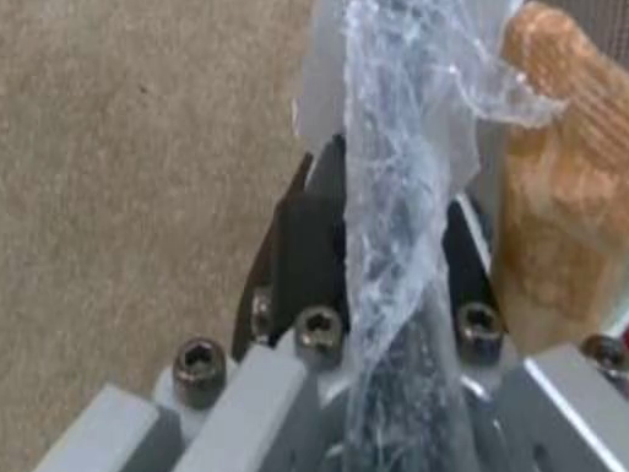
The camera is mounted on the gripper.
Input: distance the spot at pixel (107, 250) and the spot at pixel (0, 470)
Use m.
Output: I'd say 0.111 metres.
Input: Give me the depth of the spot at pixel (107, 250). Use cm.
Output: Estimated at 38.2 centimetres.
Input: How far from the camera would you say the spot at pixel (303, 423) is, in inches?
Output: The spot at pixel (303, 423) sits about 3.5 inches away.
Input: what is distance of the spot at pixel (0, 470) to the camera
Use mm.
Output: Somewhere near 328 millimetres.
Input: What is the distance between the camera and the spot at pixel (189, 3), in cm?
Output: The spot at pixel (189, 3) sits about 46.2 centimetres away.
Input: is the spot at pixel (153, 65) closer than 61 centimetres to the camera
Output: yes
